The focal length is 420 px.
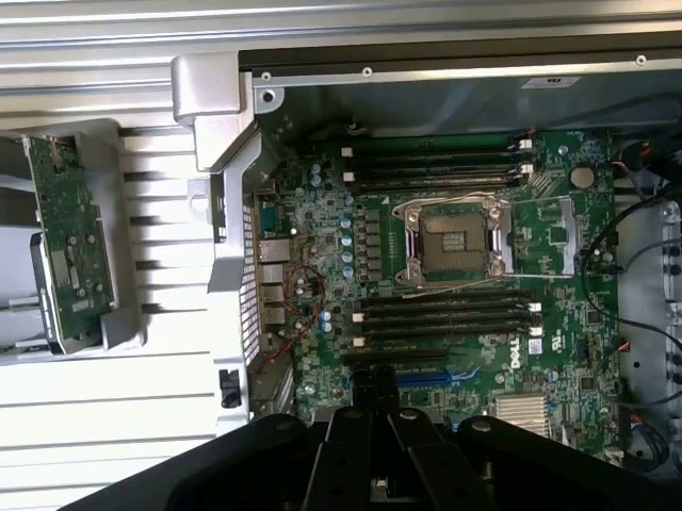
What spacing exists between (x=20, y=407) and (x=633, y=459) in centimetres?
55.3

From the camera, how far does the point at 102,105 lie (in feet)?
1.224

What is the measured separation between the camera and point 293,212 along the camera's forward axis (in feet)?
1.176

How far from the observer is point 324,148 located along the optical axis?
0.356 m

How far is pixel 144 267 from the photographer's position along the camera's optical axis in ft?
1.238

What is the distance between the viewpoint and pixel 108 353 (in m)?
0.379

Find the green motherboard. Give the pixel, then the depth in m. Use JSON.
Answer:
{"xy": [320, 276], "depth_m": 0.357}

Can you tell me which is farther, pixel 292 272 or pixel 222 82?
pixel 292 272

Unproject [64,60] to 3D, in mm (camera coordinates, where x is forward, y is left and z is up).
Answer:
(373, 248, 180)

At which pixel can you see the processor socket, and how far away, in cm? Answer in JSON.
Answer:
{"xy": [449, 236], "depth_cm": 35.8}

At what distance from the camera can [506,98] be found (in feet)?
0.892

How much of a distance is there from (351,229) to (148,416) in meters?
0.251

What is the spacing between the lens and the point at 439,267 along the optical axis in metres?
0.357

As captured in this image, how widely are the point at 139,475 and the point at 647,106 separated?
0.353 meters

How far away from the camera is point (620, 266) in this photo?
14.05 inches

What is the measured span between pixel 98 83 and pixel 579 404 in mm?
513

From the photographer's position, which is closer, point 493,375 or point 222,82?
point 222,82

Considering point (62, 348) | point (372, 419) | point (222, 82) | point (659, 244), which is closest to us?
point (372, 419)

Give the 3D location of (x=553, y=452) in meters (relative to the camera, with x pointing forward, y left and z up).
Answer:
(0.089, -0.046, -0.041)
